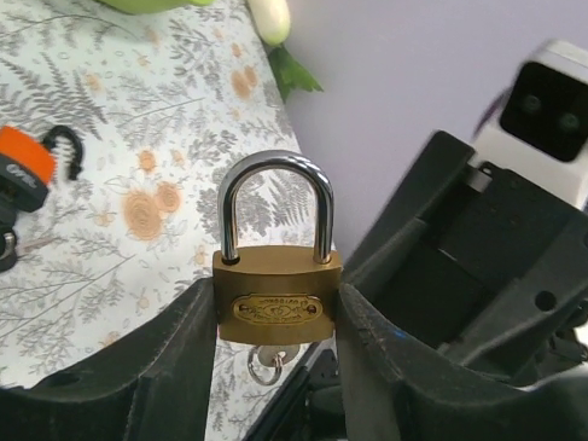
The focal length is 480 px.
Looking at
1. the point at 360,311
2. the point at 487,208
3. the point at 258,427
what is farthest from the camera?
the point at 258,427

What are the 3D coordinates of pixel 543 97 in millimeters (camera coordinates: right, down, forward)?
(112, -55, 215)

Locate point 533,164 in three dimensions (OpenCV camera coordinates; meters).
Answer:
(0.113, -0.026, 0.227)

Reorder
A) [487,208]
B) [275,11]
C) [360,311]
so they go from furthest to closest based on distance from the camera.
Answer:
[275,11]
[487,208]
[360,311]

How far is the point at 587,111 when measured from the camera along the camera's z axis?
20.6cm

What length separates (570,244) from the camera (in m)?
0.198

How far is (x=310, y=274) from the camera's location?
0.428 feet

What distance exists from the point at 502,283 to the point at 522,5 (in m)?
0.542

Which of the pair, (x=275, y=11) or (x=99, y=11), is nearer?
(x=99, y=11)

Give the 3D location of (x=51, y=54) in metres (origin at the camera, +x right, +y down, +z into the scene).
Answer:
(-0.193, -0.131, 0.372)

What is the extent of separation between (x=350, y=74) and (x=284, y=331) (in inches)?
25.28

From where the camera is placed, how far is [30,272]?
311mm

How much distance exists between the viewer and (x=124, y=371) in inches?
2.94

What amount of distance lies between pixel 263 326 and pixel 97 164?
0.302m

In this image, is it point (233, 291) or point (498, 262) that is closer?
point (233, 291)

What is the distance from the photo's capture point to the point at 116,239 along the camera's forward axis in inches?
15.05

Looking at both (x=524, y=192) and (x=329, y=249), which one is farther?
(x=524, y=192)

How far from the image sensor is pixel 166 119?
0.476 meters

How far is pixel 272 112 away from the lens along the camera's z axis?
690 mm

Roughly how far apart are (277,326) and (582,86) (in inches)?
6.59

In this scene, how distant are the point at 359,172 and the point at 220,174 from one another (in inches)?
11.38

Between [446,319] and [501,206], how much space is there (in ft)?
0.193

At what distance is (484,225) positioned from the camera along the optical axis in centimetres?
22.3
